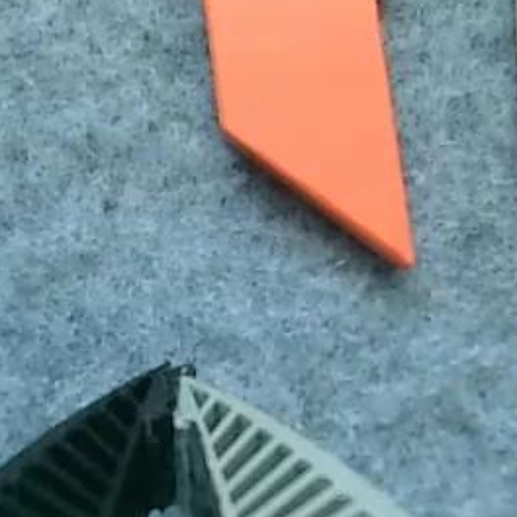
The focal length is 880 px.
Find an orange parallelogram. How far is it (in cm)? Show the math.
Pixel: (302, 93)
Endpoints: (211, 54), (378, 29)
Size in the image = √((378 - 211)² + (54 - 29)²) = 169 px
Physical size ≈ 2.4 cm
Depth = focal length · physical size / size in the image = 880 · 2.4 / 169 = 12.5 cm
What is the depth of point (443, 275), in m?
0.14
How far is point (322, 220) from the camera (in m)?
0.14
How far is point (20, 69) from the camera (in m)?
0.14
